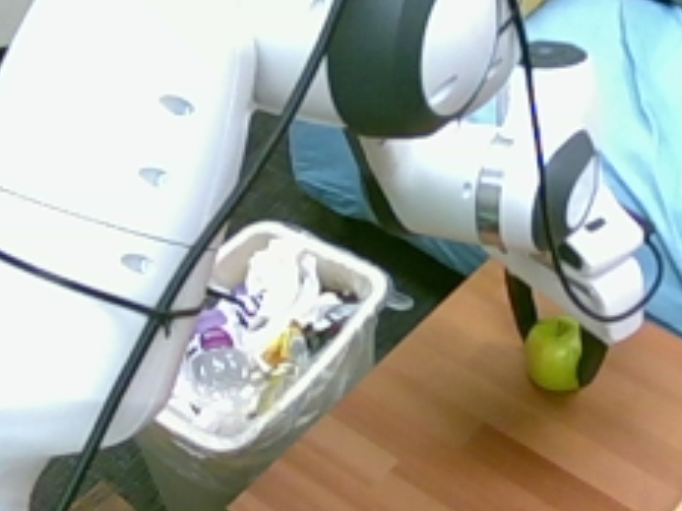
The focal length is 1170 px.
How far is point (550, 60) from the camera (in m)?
0.920
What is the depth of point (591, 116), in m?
0.956
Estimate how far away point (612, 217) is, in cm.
100.6
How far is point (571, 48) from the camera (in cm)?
93.7
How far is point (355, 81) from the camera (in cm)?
51.3
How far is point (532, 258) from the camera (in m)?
1.083
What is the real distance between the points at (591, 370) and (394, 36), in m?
0.669
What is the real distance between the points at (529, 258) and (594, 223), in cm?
10.3
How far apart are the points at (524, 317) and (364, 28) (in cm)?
69.4
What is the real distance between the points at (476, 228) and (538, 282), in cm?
19.5
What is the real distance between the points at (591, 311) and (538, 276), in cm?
7.5
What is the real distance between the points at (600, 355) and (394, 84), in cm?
64.6
